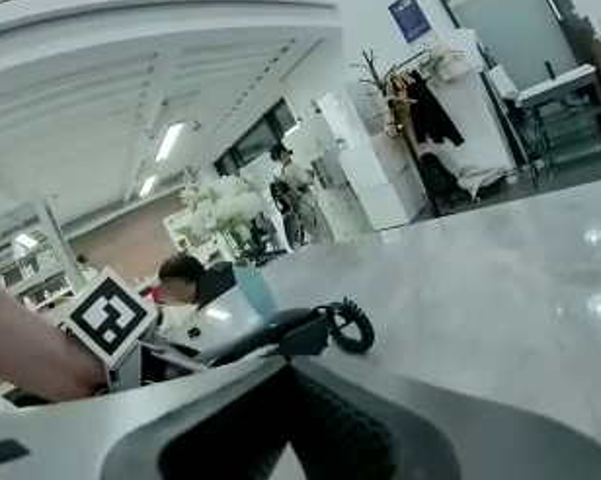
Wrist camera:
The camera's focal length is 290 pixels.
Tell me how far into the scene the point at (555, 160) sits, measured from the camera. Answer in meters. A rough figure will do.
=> 2.2 metres
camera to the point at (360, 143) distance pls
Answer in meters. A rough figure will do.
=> 2.8 metres
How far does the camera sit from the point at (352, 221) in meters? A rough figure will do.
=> 3.4 metres
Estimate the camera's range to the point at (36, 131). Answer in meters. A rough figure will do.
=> 2.0 metres
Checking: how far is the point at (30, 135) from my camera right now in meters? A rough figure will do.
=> 2.0 metres
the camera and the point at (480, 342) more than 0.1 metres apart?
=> yes
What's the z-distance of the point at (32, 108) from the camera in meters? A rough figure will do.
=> 1.7 metres
